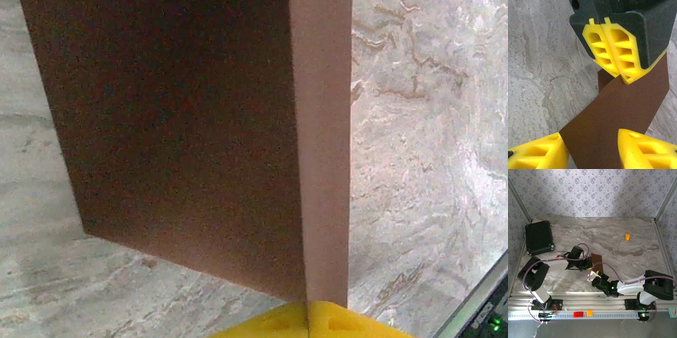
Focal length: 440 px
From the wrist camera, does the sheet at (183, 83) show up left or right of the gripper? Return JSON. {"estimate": "left"}
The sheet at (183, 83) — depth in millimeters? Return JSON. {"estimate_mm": 67}
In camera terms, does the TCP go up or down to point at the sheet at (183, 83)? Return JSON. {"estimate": "up"}
